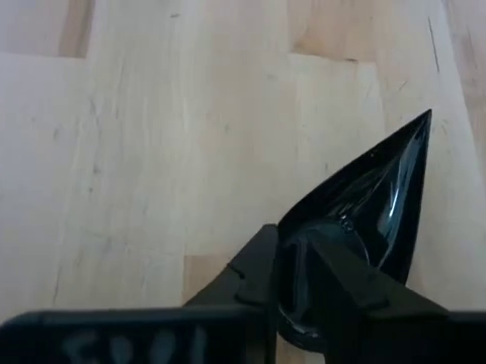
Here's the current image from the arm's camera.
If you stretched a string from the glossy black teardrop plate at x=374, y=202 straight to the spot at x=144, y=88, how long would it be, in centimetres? 10.1cm.
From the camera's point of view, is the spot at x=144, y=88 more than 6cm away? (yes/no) Yes.
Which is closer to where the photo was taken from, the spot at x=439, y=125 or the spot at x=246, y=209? The spot at x=246, y=209.
